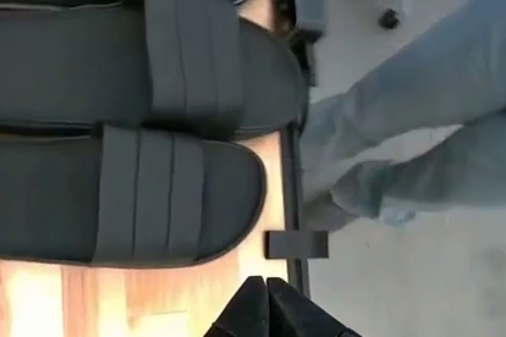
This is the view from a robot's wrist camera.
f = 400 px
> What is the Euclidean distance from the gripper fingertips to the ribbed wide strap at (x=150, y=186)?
16.9 cm
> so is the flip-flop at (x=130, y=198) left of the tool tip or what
yes
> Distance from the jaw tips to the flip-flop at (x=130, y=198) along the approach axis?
14.8 cm
